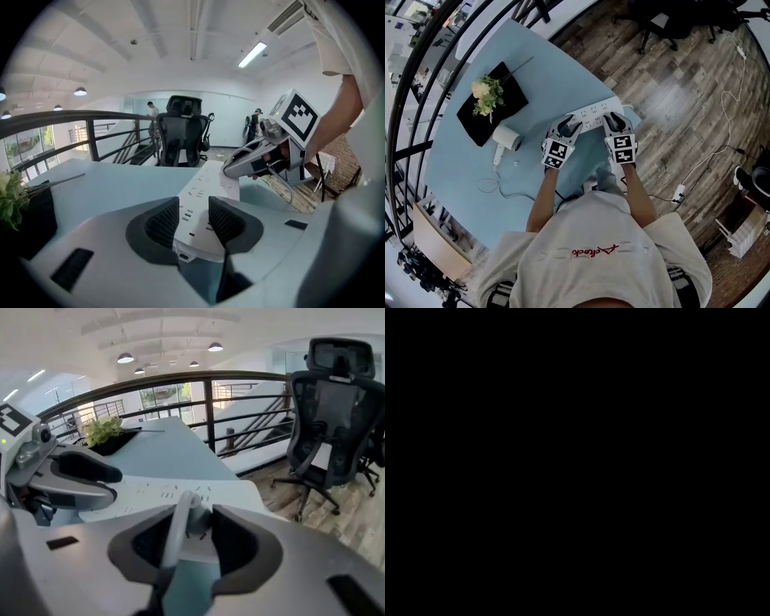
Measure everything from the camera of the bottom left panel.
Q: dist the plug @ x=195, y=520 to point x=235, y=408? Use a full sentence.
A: The segment joining the plug @ x=195, y=520 and point x=235, y=408 has a length of 2.72 metres.
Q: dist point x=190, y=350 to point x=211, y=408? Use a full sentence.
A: The segment joining point x=190, y=350 and point x=211, y=408 has a length of 5.62 metres.
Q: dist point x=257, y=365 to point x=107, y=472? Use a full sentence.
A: The segment joining point x=257, y=365 and point x=107, y=472 has a length of 4.93 metres.
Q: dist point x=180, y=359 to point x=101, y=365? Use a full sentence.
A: The segment joining point x=180, y=359 and point x=101, y=365 has a length of 3.62 metres.
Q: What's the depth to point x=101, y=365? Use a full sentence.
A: The depth of point x=101, y=365 is 3.60 metres.
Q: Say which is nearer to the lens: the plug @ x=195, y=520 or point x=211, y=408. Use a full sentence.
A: Checking the plug @ x=195, y=520 against point x=211, y=408, the one with less depth is the plug @ x=195, y=520.
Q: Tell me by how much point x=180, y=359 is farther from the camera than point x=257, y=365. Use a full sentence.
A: The depth gap between point x=257, y=365 and the farther point x=180, y=359 is 1.43 metres.
